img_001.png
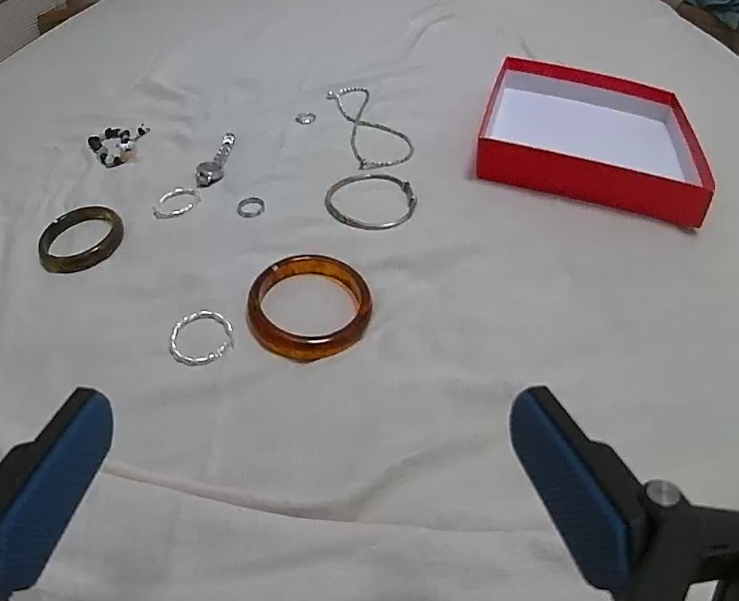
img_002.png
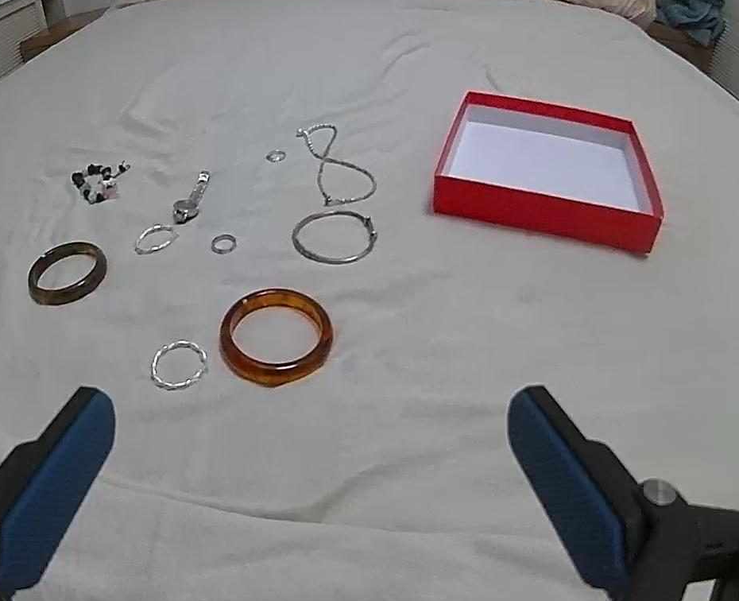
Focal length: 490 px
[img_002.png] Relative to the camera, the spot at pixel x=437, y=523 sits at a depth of 0.233 m.
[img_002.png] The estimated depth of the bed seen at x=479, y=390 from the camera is 0.290 m.
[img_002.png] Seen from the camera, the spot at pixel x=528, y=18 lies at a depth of 0.975 m.
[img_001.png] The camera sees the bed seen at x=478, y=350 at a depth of 0.269 m.
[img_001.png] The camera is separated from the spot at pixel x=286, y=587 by 0.182 m.
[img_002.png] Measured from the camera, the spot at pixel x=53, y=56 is 0.926 m away.
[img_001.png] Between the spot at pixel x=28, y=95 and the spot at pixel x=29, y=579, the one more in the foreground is the spot at pixel x=29, y=579.
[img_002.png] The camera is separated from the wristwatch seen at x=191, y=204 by 0.426 m.
